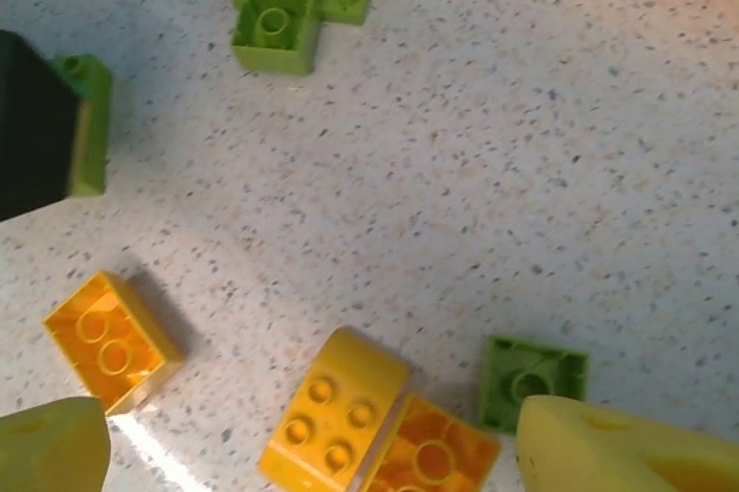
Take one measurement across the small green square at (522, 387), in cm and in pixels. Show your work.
True span ≈ 3.2 cm
Endpoints: (483, 380), (581, 399)
Span in pixels = √((581 − 483)² + (399 − 380)²) = 100 px
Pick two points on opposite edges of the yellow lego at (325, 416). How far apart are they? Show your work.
True span ≈ 3.1 cm
Endpoints: (292, 398), (370, 441)
Span in pixels = √((370 − 292)² + (441 − 398)²) = 89 px
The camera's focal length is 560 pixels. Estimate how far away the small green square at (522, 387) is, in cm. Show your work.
Distance = focal length × true span ÷ span in pixels = 560 × 3.2 ÷ 100 = 17.9 cm
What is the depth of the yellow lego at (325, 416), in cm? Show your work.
Distance = focal length × true span ÷ span in pixels = 560 × 3.1 ÷ 89 = 19.5 cm
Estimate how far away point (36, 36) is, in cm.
28.8
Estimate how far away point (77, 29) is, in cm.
28.4
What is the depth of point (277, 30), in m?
0.248
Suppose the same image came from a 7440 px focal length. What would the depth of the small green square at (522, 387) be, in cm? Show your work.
Distance = focal length × true span ÷ span in pixels = 7440 × 3.2 ÷ 100 = 238.1 cm
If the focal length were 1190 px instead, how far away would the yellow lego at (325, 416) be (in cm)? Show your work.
Distance = focal length × true span ÷ span in pixels = 1190 × 3.1 ÷ 89 = 41.4 cm
